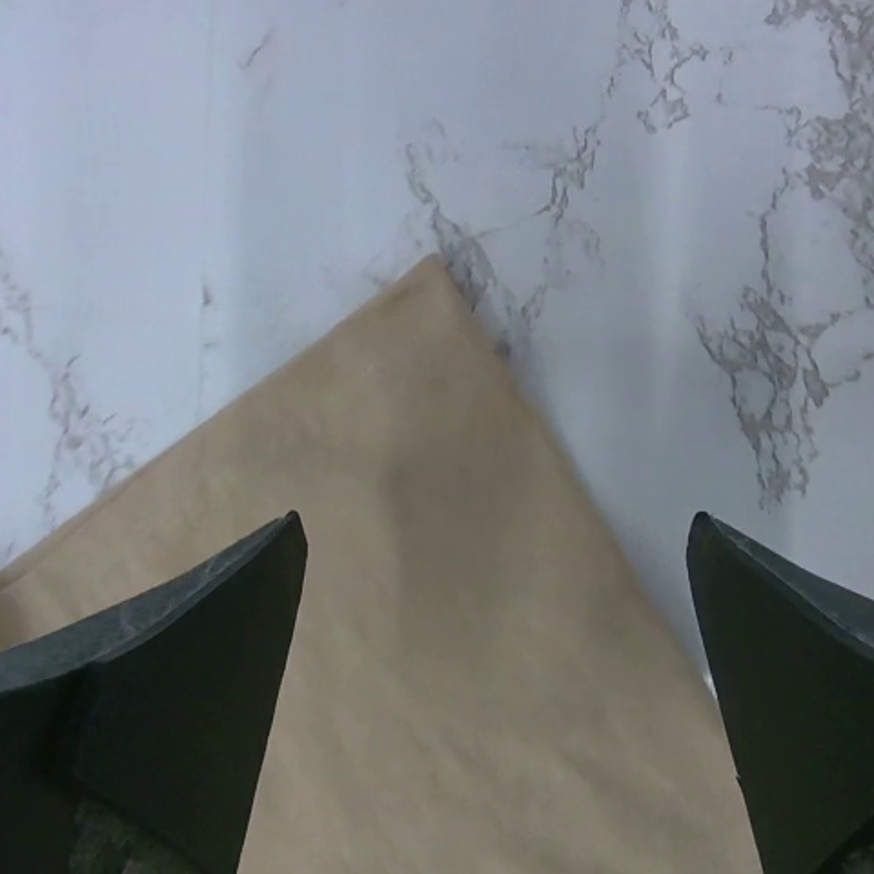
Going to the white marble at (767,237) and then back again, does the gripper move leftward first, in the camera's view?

no

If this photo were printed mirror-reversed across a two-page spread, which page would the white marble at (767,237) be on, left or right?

left

